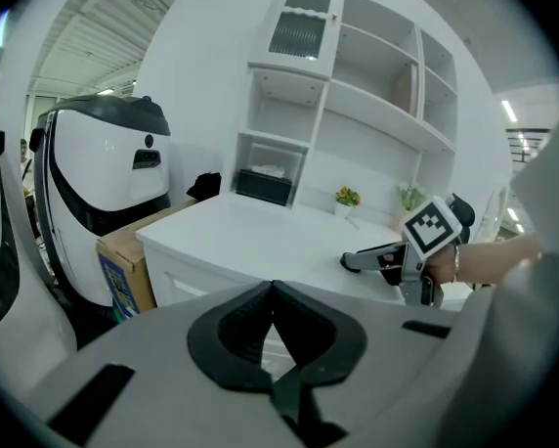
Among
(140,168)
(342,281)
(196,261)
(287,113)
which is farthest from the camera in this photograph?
(287,113)

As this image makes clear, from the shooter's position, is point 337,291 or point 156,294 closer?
point 337,291

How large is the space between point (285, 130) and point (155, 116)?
595 millimetres

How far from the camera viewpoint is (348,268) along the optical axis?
0.283m

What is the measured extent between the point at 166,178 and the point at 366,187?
3.448ft

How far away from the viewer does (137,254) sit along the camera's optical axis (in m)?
0.232

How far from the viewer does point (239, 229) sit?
12.67 inches

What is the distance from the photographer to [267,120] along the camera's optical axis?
627 mm

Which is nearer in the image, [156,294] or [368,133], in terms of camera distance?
[156,294]

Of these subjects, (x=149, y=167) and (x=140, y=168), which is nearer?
(x=140, y=168)

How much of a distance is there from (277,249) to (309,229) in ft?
0.599

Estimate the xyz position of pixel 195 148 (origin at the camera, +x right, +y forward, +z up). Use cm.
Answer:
(-47.6, 70.0, 42.9)

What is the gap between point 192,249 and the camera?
0.212 meters

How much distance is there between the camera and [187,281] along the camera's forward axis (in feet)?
0.755

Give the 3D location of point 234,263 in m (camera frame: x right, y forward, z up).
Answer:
(-0.069, 0.217, -0.062)

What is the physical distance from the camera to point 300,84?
0.413 m

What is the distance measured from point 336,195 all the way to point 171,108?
1108 millimetres

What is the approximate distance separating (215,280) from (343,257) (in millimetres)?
248

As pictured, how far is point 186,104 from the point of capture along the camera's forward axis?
60.0 cm

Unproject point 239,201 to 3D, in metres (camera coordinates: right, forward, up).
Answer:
(-0.140, 0.503, 0.077)

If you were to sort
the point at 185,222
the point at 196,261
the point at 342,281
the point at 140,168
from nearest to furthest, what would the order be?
1. the point at 196,261
2. the point at 342,281
3. the point at 185,222
4. the point at 140,168

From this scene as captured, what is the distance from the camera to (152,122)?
1.267 feet

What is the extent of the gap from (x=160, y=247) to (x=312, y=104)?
2.550ft
